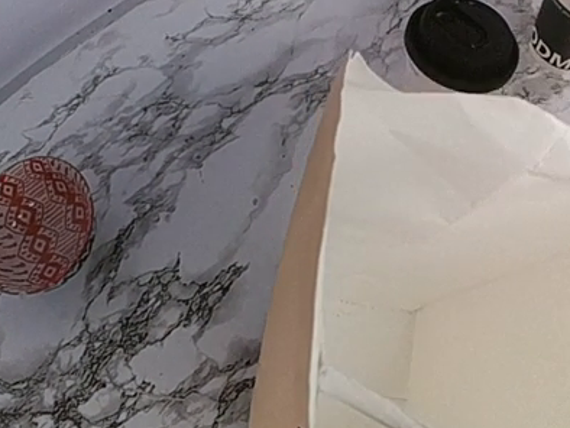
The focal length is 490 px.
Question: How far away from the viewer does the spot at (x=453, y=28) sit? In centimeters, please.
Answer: The distance from the camera to the spot at (x=453, y=28) is 32.3 cm.

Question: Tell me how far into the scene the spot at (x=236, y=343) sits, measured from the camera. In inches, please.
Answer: The camera is separated from the spot at (x=236, y=343) by 14.5 in.

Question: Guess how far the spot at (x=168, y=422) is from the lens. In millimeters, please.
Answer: The spot at (x=168, y=422) lies at roughly 347 mm from the camera.

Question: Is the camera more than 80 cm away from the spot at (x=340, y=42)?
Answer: no

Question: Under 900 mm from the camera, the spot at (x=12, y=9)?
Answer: yes

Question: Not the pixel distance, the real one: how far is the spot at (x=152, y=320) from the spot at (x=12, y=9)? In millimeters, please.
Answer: A straight line from the spot at (x=152, y=320) to the spot at (x=12, y=9) would be 355 mm long.

